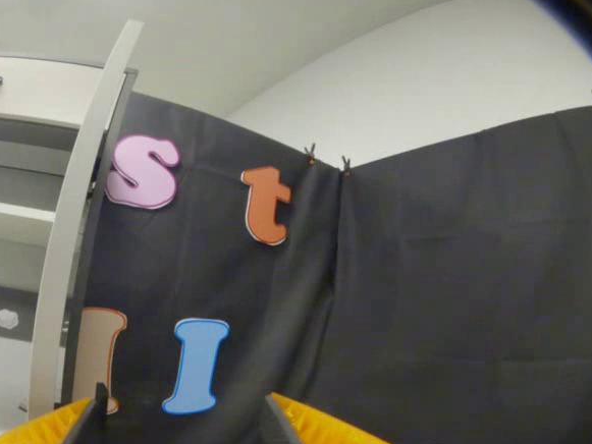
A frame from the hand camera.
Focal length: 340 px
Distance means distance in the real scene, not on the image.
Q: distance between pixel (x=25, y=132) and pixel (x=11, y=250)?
0.322 m

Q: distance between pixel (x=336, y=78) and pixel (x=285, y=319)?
1.275 m

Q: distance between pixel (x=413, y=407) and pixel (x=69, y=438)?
0.867 m

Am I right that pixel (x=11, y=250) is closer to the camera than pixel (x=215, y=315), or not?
yes

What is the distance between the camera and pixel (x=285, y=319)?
0.910 m

